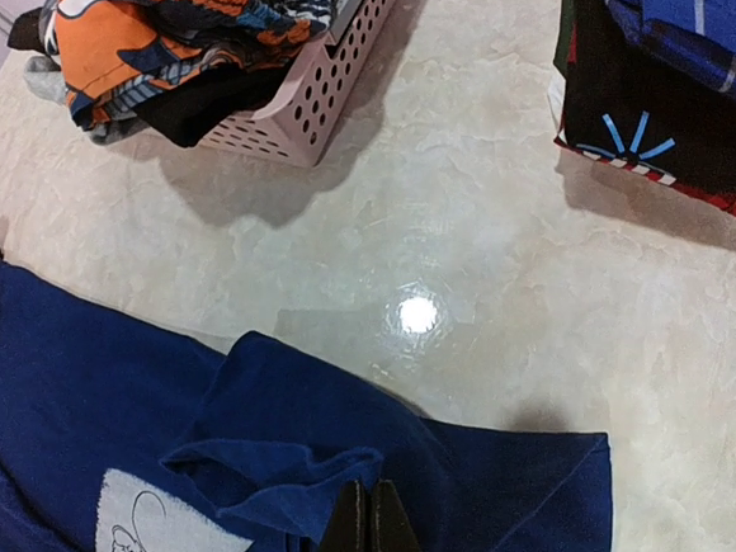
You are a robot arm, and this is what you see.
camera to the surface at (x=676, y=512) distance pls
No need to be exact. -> about 186 mm
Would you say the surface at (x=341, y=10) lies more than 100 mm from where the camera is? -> yes
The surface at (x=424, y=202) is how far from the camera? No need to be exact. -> about 265 mm
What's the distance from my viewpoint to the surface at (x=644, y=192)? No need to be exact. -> about 233 mm
